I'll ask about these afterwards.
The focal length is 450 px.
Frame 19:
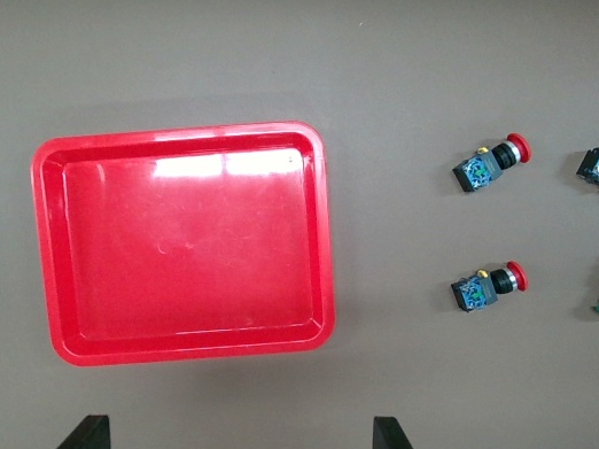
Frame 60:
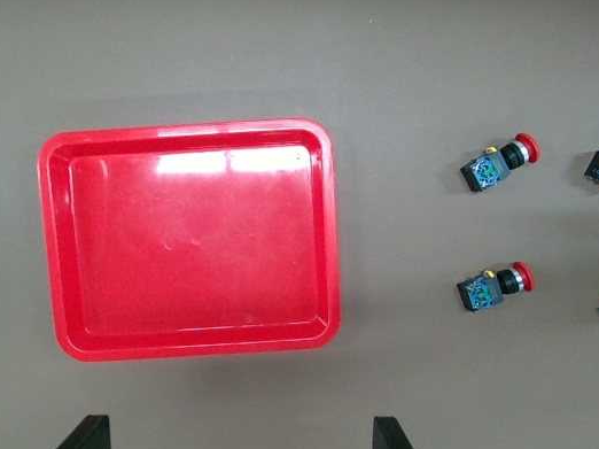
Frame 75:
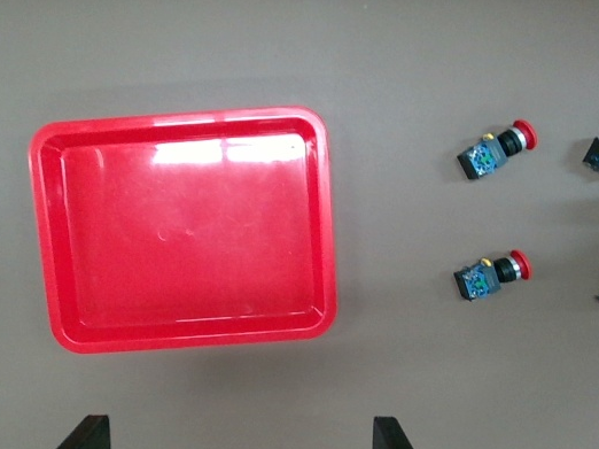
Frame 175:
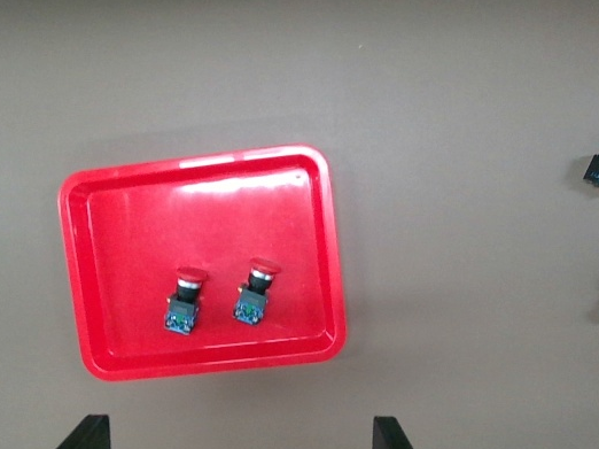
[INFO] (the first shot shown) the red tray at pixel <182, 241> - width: 0.335 m
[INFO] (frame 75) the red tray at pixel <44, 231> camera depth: 0.501 m
